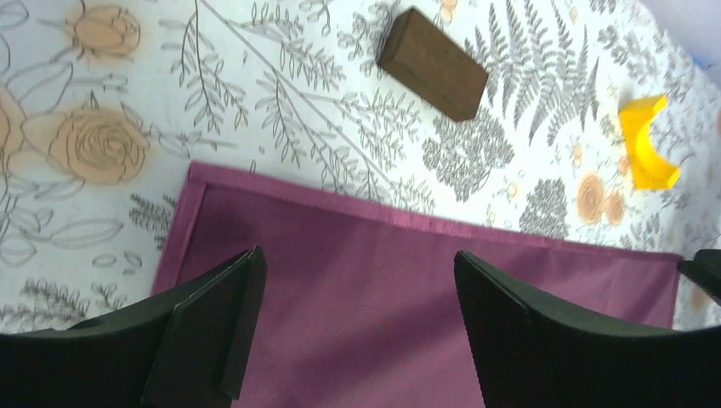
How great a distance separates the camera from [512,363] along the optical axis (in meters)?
0.091

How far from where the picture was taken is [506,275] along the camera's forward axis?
0.111m

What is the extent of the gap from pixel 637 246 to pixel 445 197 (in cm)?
24.3

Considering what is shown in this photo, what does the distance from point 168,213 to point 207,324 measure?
6.1 cm

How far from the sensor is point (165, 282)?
0.138 metres

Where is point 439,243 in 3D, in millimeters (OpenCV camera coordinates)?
(44, 20, 208)

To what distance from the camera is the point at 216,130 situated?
5.69 inches

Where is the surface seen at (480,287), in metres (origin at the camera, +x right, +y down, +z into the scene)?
(0.037, 0.025, 0.115)

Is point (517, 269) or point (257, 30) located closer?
point (257, 30)

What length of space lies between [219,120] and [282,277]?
7.1 centimetres

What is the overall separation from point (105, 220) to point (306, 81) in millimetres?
96

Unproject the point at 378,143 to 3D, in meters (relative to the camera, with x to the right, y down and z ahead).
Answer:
(0.008, -0.032, 0.183)

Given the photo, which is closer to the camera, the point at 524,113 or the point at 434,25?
the point at 434,25

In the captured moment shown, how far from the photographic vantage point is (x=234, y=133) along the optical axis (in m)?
0.148

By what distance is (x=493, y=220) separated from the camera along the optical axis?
23.0 cm

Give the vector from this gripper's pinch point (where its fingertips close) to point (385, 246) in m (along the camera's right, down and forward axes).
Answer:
(0.014, 0.001, 0.039)

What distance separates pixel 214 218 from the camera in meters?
0.146

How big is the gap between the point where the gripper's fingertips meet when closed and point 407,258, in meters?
0.055

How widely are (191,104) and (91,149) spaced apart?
37mm

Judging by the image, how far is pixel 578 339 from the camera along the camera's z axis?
0.063 m

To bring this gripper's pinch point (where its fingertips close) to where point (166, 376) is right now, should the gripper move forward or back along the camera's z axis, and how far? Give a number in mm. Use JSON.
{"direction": "back", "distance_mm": 73}

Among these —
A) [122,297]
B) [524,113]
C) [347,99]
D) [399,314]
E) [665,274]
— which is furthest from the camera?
[665,274]

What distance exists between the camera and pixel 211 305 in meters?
0.097

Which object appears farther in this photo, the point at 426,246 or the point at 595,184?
the point at 595,184

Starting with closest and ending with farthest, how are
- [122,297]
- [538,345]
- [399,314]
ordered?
[538,345]
[122,297]
[399,314]

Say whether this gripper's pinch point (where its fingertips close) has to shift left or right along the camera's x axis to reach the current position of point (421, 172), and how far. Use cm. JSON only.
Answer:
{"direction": "right", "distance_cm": 3.4}

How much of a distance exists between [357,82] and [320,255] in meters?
0.084
